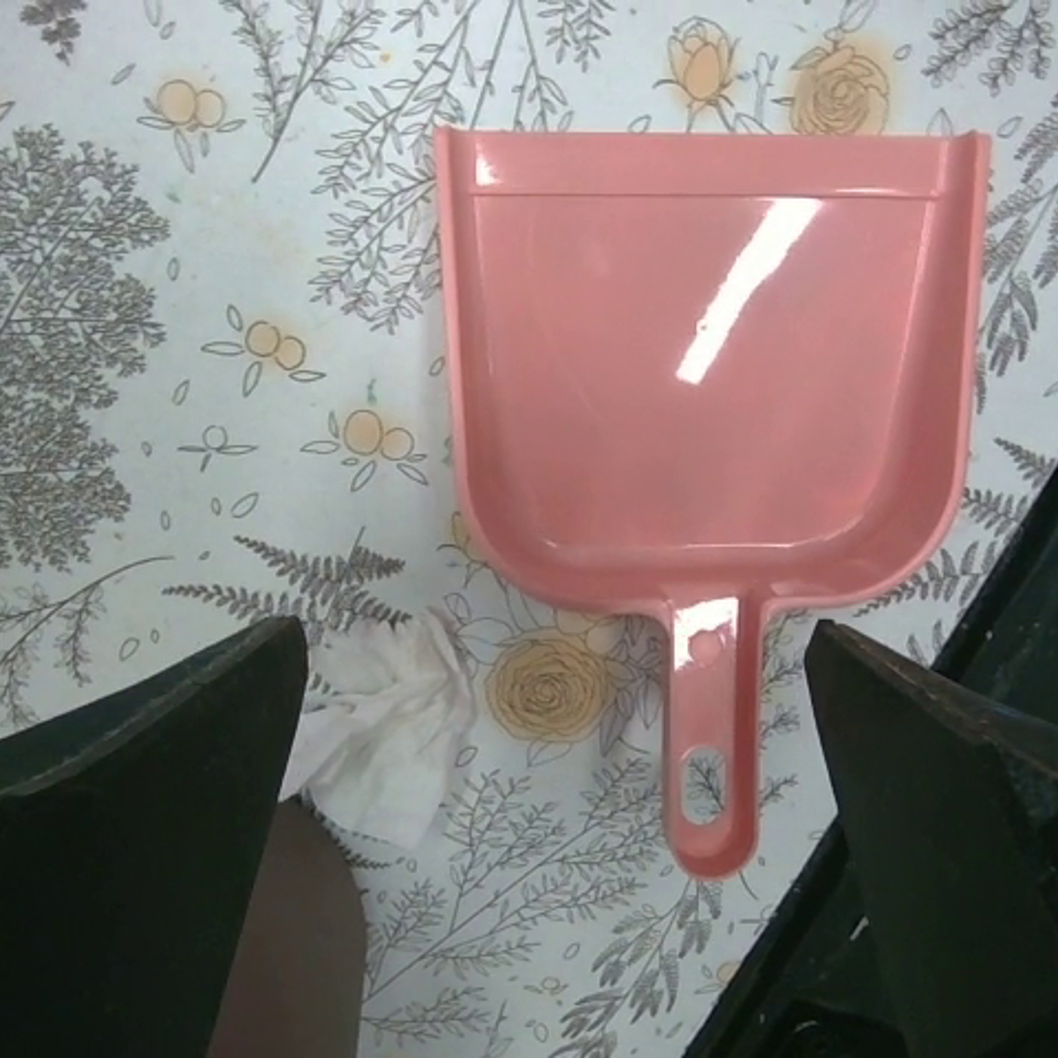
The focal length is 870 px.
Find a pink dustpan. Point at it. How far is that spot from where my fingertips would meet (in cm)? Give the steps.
Where the fingertips would meet: pixel (556, 641), depth ≈ 14.9 cm
Pink dustpan: pixel (710, 331), depth ≈ 24.4 cm
Ahead = object depth − fingertip depth = 24.4 − 14.9 = 9.5 cm
Right of the fingertips ≈ 4.3 cm
Down from the fingertips ≈ -7.6 cm
Straight-line distance = √(ahead² + right² + down²) = √(9.5² + 4.3² + (-7.6)²) = 12.9 cm
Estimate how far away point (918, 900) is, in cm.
10.4
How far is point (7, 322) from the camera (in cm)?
22.9
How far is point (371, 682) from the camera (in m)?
0.265
